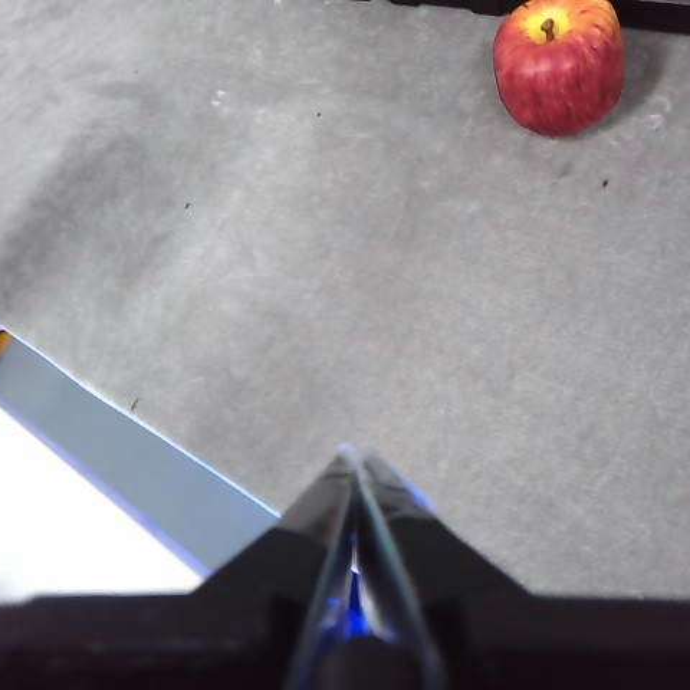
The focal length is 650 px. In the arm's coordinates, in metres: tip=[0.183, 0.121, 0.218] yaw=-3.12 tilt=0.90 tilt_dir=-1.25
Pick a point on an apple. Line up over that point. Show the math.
Apple: at (557, 49)
Spot straight below the gripper: (505, 588)
Error right in the picture ≈ 0.063 m
Error up in the picture ≈ 0.252 m
Picture right, in the arm's axes = (cos(yaw), sin(yaw)) = (cos(-3.12), sin(-3.12)) = (-1.000, -0.022)
Picture up, in the arm's axes = (-sin(yaw), cos(yaw)) = (0.022, -1.000)
Move = error right * picture right + error up * picture up = 0.063 * (-1.000, -0.022) + 0.252 * (0.022, -1.000) = (-0.057, -0.253) m
Goal = tip + move = (0.183, 0.121) + (-0.057, -0.253) = (0.126, -0.132) m
Length of the move = sqrt((-0.057)^2 + (-0.253)^2) = 0.259 m
Lined up to begin with (within 0.02 m)? 0.259 >= 0.02, so no
